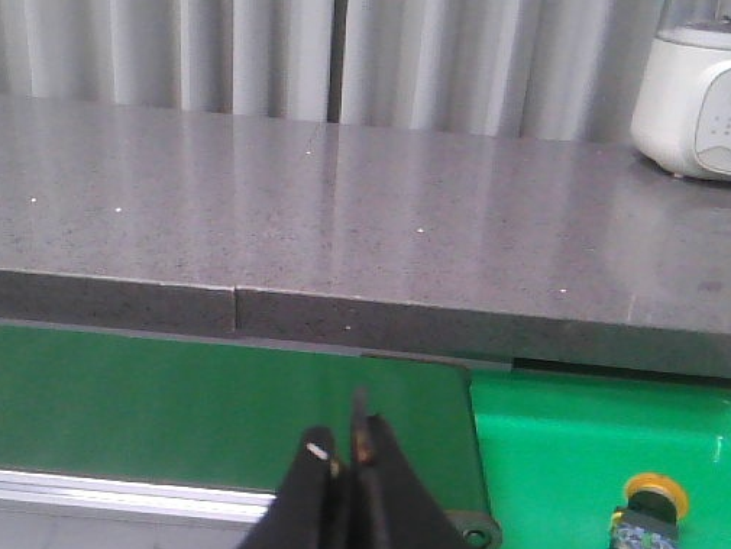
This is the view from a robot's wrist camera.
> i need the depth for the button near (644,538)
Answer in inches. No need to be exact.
Somewhere near 17 in.
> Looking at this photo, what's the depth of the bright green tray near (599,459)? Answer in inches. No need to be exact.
Around 21 in.
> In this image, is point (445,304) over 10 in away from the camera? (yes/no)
Yes
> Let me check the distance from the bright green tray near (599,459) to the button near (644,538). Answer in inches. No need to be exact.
Close to 5 in.
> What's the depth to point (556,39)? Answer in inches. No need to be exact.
Depth: 45 in.
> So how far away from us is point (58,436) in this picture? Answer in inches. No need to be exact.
16 in or so.
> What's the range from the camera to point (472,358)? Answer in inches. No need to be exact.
Roughly 23 in from the viewpoint.
